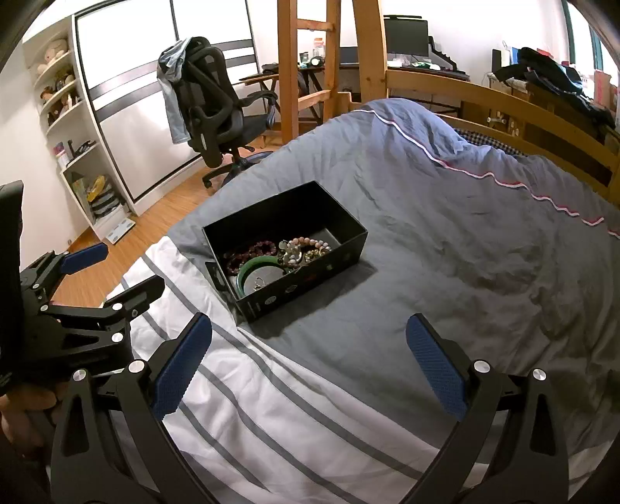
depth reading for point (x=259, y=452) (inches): 6.4
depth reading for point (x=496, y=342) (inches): 8.0
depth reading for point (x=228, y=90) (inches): 41.8
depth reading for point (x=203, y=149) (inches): 50.4
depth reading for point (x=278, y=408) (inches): 7.7
